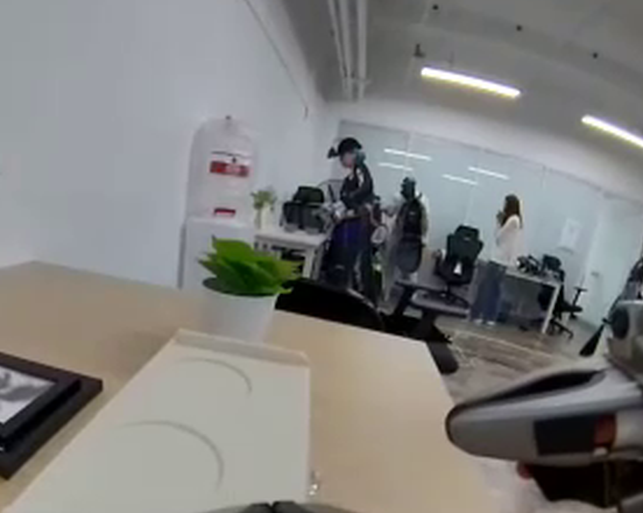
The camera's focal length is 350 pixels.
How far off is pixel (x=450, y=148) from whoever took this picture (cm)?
490.5 cm

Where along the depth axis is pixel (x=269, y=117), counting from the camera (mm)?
2723 mm

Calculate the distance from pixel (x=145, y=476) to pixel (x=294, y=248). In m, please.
2.187 m

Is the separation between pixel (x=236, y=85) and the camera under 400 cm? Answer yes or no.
yes

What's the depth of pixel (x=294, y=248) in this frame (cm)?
232.0 cm

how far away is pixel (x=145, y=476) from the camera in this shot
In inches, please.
5.5 in

